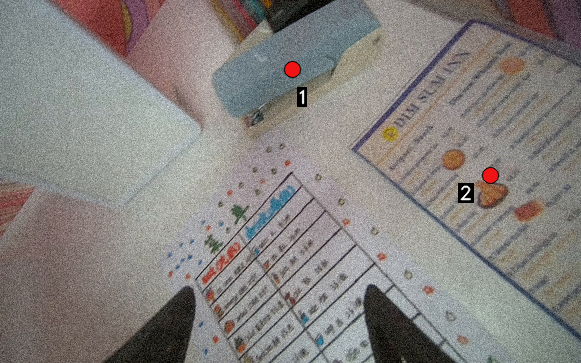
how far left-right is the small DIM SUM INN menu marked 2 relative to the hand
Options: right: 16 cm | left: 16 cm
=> right: 16 cm
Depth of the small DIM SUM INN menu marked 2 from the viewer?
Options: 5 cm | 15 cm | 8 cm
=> 15 cm
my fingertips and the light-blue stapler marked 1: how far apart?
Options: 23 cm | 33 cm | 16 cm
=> 16 cm
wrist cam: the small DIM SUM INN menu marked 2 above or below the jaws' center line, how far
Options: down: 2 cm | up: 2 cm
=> up: 2 cm
